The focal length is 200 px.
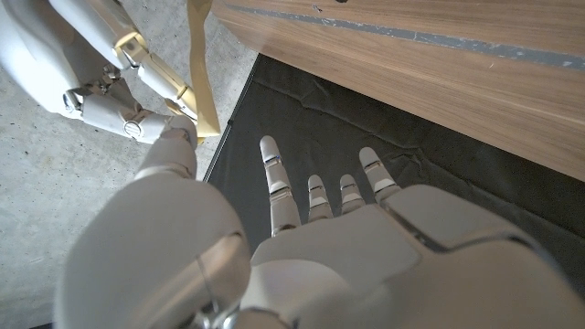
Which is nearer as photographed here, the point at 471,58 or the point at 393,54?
the point at 471,58

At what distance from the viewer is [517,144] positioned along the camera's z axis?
0.366m

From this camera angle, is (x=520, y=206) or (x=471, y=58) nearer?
(x=471, y=58)

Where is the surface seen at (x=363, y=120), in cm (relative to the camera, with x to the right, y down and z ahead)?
(22.8, -13.8, 61.7)

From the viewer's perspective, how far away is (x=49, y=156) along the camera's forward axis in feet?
2.377

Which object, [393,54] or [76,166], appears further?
[76,166]

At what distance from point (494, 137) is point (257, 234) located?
694 mm

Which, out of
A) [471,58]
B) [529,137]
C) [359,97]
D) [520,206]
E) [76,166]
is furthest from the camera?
[76,166]

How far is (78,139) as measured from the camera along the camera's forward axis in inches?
29.52

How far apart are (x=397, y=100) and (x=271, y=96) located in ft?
1.718

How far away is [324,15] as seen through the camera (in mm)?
384

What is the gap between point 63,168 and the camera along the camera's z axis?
0.764 meters

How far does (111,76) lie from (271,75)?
0.774 metres

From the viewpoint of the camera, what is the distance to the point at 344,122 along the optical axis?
2.129ft

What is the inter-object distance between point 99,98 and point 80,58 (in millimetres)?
27

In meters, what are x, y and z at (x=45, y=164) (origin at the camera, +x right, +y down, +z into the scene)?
(-0.865, -0.018, 0.727)

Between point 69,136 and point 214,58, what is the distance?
0.603 m

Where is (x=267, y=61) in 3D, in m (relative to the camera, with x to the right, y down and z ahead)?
(-0.096, -0.461, 0.946)

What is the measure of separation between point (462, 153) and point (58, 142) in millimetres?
1240

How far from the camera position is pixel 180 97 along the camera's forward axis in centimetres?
16.4

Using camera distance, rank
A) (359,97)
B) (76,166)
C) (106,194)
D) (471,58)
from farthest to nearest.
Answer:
(106,194) → (76,166) → (359,97) → (471,58)

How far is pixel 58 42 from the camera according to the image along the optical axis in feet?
0.452

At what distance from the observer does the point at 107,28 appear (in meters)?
0.129
